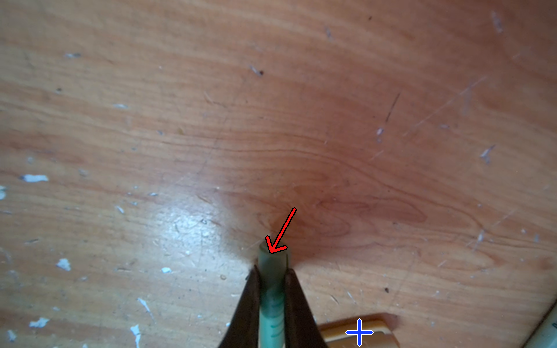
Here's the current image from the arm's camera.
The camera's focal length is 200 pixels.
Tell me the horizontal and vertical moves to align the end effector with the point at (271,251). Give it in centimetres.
Just 0.1 centimetres right and 1.4 centimetres up.

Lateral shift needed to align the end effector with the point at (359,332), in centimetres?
From here, 5.1 centimetres right.

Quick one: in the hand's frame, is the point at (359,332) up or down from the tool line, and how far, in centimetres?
4.2 centimetres down relative to the gripper axis.

